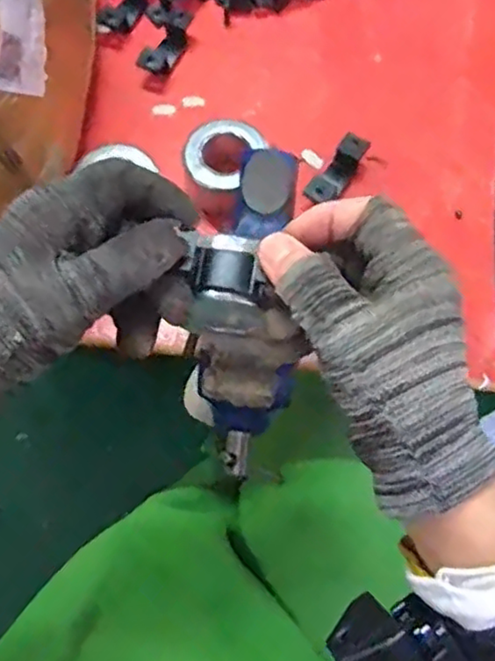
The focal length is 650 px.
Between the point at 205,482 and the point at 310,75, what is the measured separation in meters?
0.376

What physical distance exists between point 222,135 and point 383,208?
21.6 centimetres

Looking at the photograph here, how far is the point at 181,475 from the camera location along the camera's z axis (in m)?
0.621

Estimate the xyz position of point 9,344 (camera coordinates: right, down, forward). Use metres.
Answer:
(-0.094, 0.005, 0.252)

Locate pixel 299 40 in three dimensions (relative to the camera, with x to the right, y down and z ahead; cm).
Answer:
(4.4, -24.4, 53.4)

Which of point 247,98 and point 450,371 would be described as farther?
point 247,98

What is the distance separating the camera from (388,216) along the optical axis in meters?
0.276

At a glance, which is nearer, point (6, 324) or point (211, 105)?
point (6, 324)

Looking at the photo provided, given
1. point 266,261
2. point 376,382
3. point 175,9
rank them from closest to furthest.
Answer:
point 376,382 → point 266,261 → point 175,9

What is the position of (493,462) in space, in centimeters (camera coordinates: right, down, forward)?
(9.3, 4.9, 24.9)

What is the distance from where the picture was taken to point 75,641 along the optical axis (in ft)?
1.611

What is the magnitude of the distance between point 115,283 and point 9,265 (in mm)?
43

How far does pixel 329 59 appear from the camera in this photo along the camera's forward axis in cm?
53.2

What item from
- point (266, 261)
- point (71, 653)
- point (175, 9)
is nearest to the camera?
point (266, 261)

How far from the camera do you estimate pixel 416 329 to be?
9.88 inches

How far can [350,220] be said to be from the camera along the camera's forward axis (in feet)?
0.937

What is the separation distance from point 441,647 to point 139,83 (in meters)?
0.450

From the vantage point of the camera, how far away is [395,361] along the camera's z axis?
24.5 centimetres

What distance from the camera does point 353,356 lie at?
247 millimetres

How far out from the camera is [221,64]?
1.724ft

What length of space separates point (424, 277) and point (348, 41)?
0.354 metres

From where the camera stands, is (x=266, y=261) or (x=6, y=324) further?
(x=266, y=261)

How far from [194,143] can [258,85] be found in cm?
10.3
